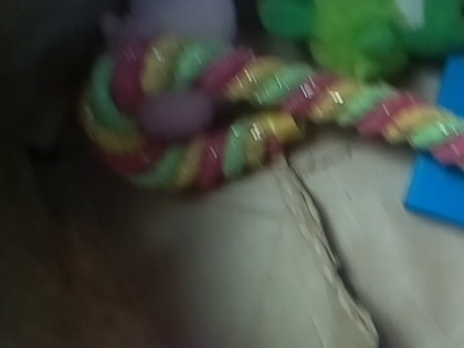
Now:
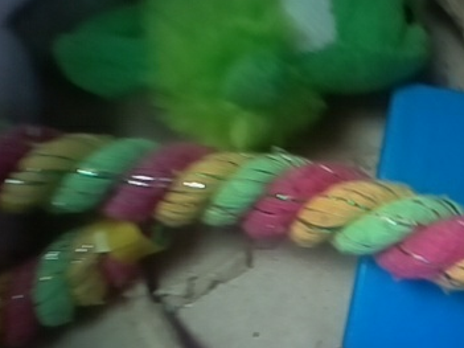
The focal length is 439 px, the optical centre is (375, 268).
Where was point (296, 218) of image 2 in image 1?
[391, 124]
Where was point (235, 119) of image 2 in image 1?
[359, 63]
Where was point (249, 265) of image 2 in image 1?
[349, 155]
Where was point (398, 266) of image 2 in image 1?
[444, 155]
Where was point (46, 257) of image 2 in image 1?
[233, 131]
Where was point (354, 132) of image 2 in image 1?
[421, 80]
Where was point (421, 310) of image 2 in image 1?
[450, 185]
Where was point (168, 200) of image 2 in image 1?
[320, 105]
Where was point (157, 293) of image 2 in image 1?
[292, 166]
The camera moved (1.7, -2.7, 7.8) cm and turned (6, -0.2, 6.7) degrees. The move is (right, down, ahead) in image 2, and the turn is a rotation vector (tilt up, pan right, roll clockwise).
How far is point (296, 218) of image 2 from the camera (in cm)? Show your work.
Same point in image 1: (391, 124)
Lens distortion: small
Without the rotation = (391, 124) rotated by (-6, 0.2, -6.7) degrees = (378, 172)
Shift in x = 378 − 296 = 82 px
Pixels from centre = 378 − 375 = 3 px
Depth = (focal length × move right − pixels from centre × move ahead) ÷ shift = (439 × 1.7 − 3 × 7.8) ÷ 82 = (746.3 − 23.4) ÷ 82 = 722.9 ÷ 82 = 8.8 cm
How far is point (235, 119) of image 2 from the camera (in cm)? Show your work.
Same point in image 1: (359, 63)
Lens distortion: small
Without the rotation = (359, 63) rotated by (-6, 0.2, -6.7) degrees = (341, 119)
Shift in x = 341 − 235 = 106 px
Pixels from centre = 341 − 375 = -34 px
Depth = (focal length × move right − pixels from centre × move ahead) ÷ shift = (439 × 1.7 − (-34) × 7.8) ÷ 106 = (746.3 − (-265.2)) ÷ 106 = 1011.5 ÷ 106 = 9.5 cm
